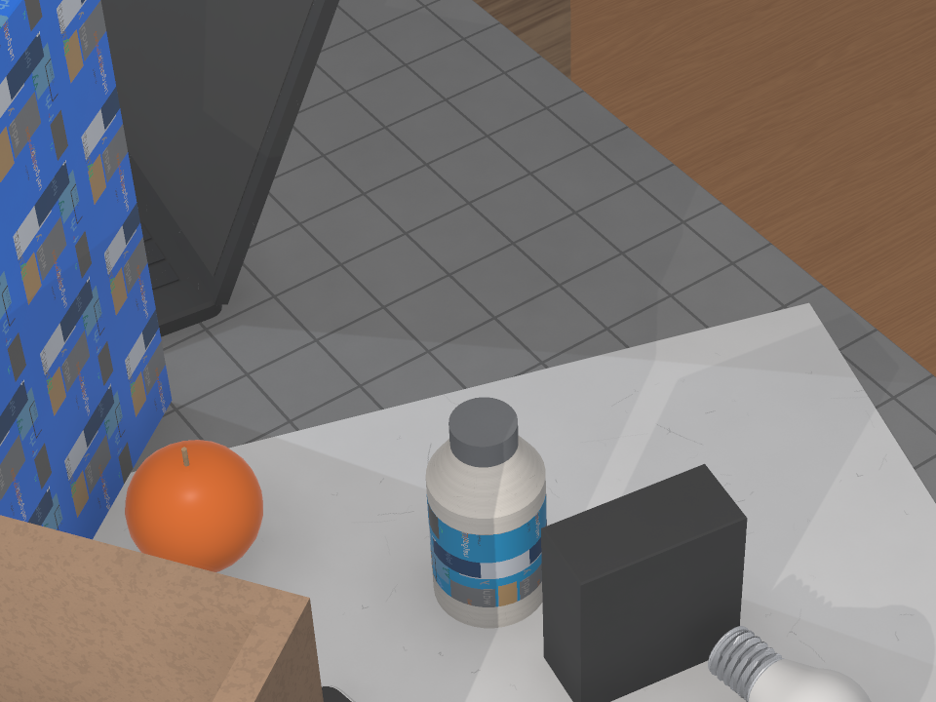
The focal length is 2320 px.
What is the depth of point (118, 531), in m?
1.113
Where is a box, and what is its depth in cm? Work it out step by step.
Pixel: (642, 585)
Edges: (543, 627), (744, 548)
Span in pixels = √((744 − 543)² + (627 − 548)²) = 216 px
True span ≈ 9.7 cm
Depth = focal length × true span / span in pixels = 2320 × 9.7 / 216 = 104.2 cm
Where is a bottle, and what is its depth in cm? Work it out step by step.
Pixel: (487, 517)
Edges: (428, 514), (546, 510)
Span in pixels = √((546 − 428)² + (514 − 510)²) = 118 px
True span ≈ 5.2 cm
Depth = focal length × true span / span in pixels = 2320 × 5.2 / 118 = 102.2 cm
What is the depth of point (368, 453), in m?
1.144
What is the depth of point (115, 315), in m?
1.085
